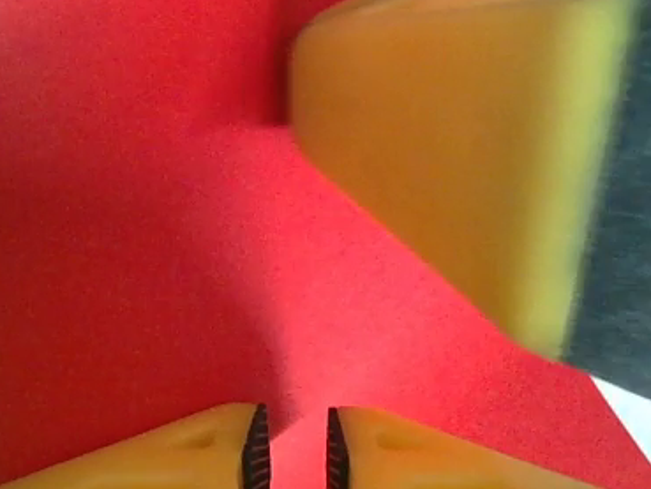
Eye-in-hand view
- What depth does the camera see pixel (283, 108) at? (in centimeters) Roughly is fine. Answer in JSON.
- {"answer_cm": 8}
- distance camera pixel (76, 165)
(in centimeters) Roughly is fine. Answer in JSON.
- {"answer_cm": 7}
- Tell me the distance between pixel (283, 108) and pixel (48, 484). (in centimeters) Roughly is fine. Answer in JSON.
- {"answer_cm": 5}
- What's the range from the camera to pixel (161, 278)? (in centimeters) Roughly is fine. Answer in JSON.
- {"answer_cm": 8}
